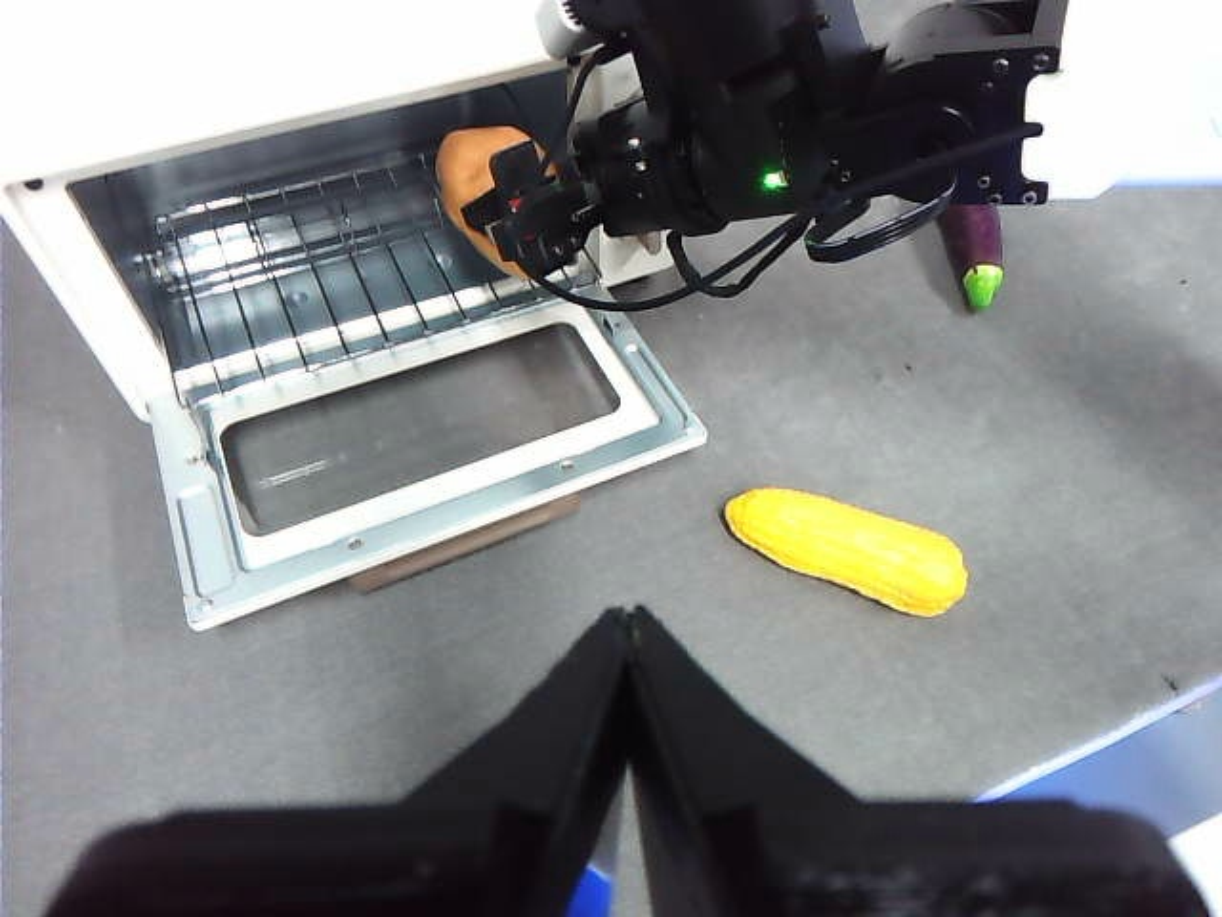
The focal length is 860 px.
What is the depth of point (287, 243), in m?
0.596
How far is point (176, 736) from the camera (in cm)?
44.2
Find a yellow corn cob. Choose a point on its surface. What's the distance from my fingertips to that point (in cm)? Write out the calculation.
Where the fingertips would meet: at (632, 668), depth: about 12.3 cm
Yellow corn cob: at (902, 564), depth: about 46.3 cm
Ahead = object depth - fingertip depth = 46.3 - 12.3 = 34.0 cm
Right of the fingertips: about 14.7 cm
Down from the fingertips: about 2.6 cm
Total distance = sqrt(ahead^2 + right^2 + down^2) = sqrt(34.0^2 + 14.7^2 + 2.6^2) = 37.1 cm
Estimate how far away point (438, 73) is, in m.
0.420
